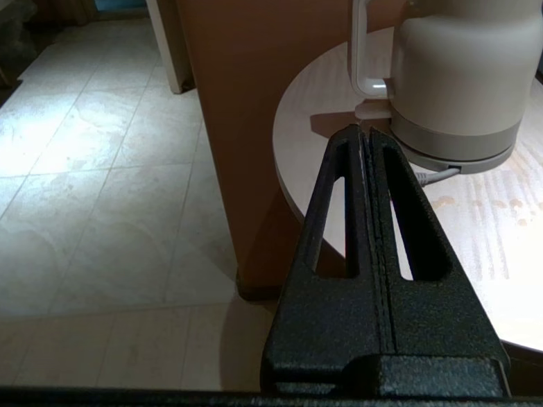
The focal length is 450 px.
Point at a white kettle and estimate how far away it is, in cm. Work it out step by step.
Location: (460, 46)
Edges: (347, 48), (532, 79)
Span in the image = √((532 - 347)² + (79 - 48)²) = 188 px
Real span ≈ 17.7 cm
Distance = focal length × real span / span in the image = 450 × 17.7 / 188 = 42.4 cm
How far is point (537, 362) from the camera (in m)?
0.318
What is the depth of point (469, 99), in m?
0.408
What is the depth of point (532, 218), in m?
0.411
